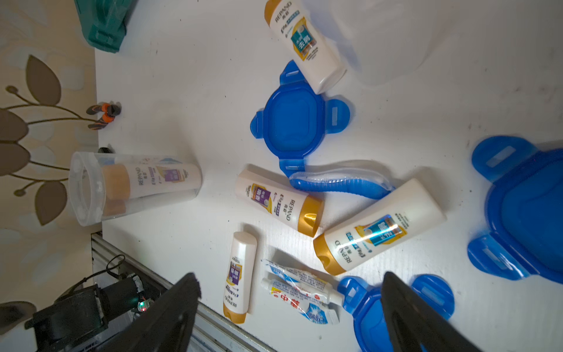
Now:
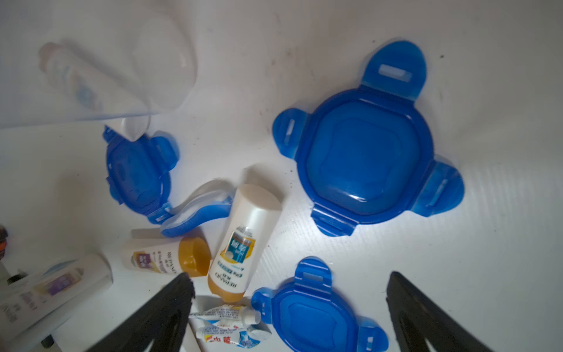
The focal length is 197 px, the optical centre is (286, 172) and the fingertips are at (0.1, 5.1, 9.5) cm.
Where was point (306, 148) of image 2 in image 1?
[517, 180]
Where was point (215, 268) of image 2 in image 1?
[338, 236]
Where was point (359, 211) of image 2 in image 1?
[547, 263]
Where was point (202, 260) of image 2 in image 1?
[317, 223]
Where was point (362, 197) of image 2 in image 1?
[558, 252]
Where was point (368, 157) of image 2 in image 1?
out of view
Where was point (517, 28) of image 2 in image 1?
out of view
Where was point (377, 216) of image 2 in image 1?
out of view
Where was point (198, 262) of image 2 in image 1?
[316, 222]
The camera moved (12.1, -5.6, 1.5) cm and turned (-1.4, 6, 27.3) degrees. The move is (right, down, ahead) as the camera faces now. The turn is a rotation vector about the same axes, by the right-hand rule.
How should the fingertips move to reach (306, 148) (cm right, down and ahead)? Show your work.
Same point in image 1: (517, 180)
Lens distortion: small
Corrected for the turn = (517, 180) rotated by (1.4, -6, -27.3) degrees = (455, 83)
Parallax in x = 455 - 306 = 149 px
Pixels from centre = 455 - 286 = 169 px
Depth = (focal length * move right - pixels from centre * move ahead) / parallax = (197 * 12.1 - 169 * 1.5) / 149 = (2383.7 - 253.5) / 149 = 2130.2 / 149 = 14.3 cm
Right of the camera: about 1.4 cm
Down from the camera: about -1.6 cm
From the fingertips = (right, down, depth) - fingertips = (1.4, -1.6, 14.3) - (0.1, 5.1, 9.5) = (1.3, -6.7, 4.8) cm
If I closed now, would that point be between the fingertips? no
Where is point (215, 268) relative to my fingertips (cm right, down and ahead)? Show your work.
Same point in image 1: (338, 236)
Lens distortion: small
Corrected for the turn = (338, 236) rotated by (1.4, -6, -27.3) degrees = (338, 204)
Parallax in x = 338 - 215 = 123 px
Pixels from centre = 338 - 286 = 52 px
Depth = (focal length * move right - pixels from centre * move ahead) / parallax = (197 * 12.1 - 52 * 1.5) / 123 = (2383.7 - 78) / 123 = 2305.7 / 123 = 18.7 cm
Right of the camera: about -6.7 cm
Down from the camera: about 8.5 cm
From the fingertips = (right, down, depth) - fingertips = (-6.7, 8.5, 18.7) - (0.1, 5.1, 9.5) = (-6.8, 3.4, 9.2) cm
If I closed now, would that point be between the fingertips? no
